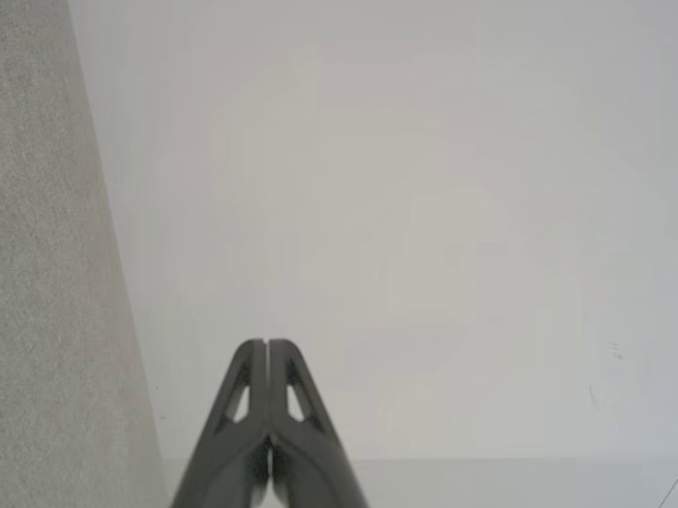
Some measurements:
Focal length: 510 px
sensor-to-spot at pixel x=66, y=178 distance (cm)	27.7
depth at the spot at pixel x=42, y=13 (cm)	26.1
the spot at pixel x=5, y=38 z-depth (cm)	22.1
camera range to the spot at pixel x=15, y=426 (cm)	21.4
the spot at pixel x=41, y=62 depth value (cm)	25.7
